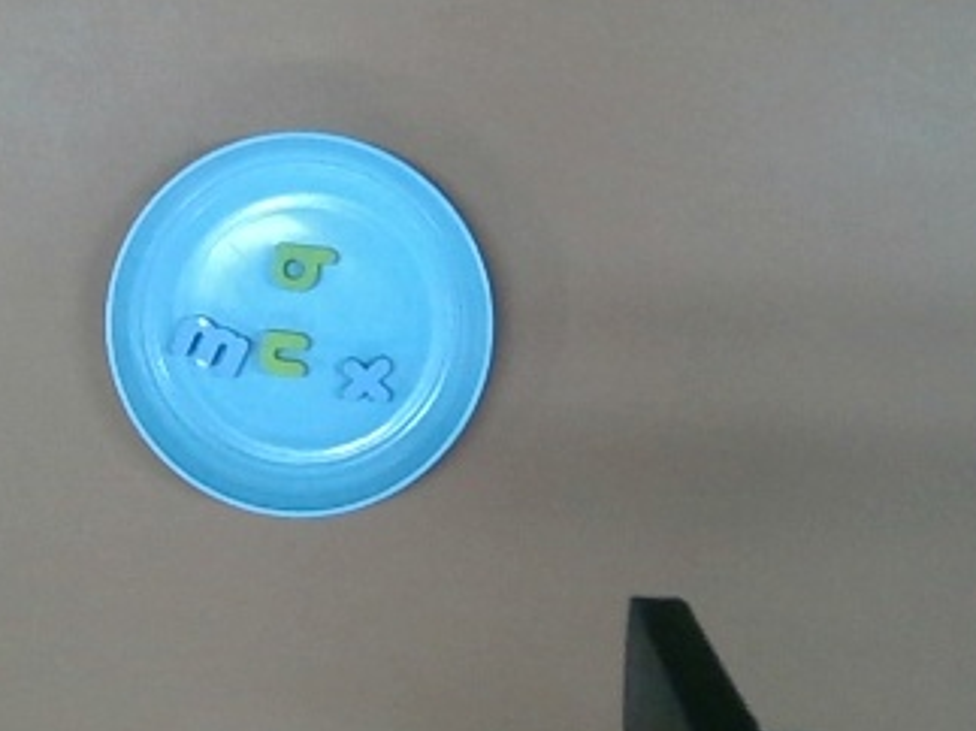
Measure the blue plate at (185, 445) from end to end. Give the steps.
Physical size ≈ 20.1 cm
Opposite edges: (104, 326), (494, 326)
Size in pixels = 494 - 104 = 390 px
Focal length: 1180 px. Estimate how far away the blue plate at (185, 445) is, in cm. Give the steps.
Depth = focal length * physical size / size in pixels = 1180 * 20.1 / 390 = 60.8 cm
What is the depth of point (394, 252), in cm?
62.2
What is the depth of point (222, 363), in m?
0.623
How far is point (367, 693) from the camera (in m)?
0.636
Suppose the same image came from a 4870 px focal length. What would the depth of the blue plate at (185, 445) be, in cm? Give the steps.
Depth = focal length * physical size / size in pixels = 4870 * 20.1 / 390 = 251.0 cm
